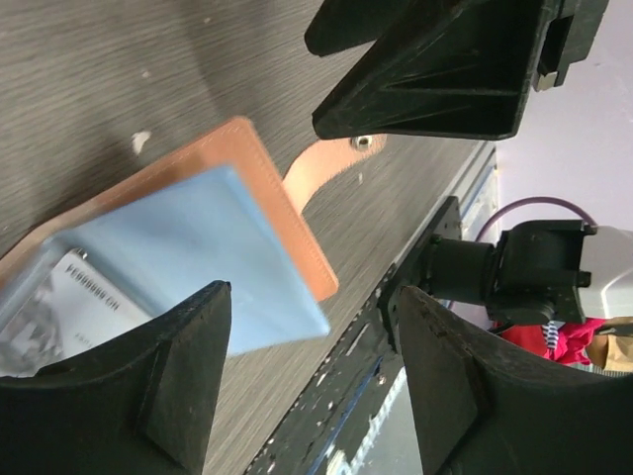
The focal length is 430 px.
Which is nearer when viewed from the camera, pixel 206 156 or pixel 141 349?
pixel 141 349

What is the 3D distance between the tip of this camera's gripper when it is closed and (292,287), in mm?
20

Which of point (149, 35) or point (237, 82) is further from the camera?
point (237, 82)

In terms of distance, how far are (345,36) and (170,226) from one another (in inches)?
4.81

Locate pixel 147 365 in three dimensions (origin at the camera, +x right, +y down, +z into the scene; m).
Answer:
(-0.031, 0.024, 0.078)

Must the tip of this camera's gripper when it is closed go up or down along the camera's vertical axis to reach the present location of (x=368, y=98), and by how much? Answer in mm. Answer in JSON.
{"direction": "up", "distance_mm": 71}

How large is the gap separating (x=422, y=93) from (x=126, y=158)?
0.118 m

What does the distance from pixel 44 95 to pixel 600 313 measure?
380 millimetres

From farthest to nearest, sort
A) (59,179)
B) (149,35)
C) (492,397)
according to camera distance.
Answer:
(149,35)
(59,179)
(492,397)

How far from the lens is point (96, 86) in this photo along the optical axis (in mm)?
159

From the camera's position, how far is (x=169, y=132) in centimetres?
18.6

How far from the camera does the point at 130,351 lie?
8.4 cm

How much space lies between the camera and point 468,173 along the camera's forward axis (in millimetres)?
557

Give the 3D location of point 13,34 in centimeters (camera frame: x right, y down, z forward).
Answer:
(-9.6, -6.5, 13.6)

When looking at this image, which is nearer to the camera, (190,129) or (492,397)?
(492,397)

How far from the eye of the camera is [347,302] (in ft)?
1.077

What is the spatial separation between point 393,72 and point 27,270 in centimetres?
13.9

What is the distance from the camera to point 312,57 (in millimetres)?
263

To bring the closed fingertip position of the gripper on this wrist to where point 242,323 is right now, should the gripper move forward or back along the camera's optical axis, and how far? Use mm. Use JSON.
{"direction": "forward", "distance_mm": 32}

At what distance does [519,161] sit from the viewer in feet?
2.129

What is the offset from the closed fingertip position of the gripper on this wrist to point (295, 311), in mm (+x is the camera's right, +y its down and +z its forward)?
(-8, 12, 28)

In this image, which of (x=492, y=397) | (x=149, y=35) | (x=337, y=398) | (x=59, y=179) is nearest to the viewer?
(x=492, y=397)

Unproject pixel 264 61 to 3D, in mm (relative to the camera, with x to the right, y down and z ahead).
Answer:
(-28, -94, 230)

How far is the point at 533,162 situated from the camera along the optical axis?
2.093 ft

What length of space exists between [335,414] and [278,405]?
0.252 feet

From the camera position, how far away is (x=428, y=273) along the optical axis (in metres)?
0.416
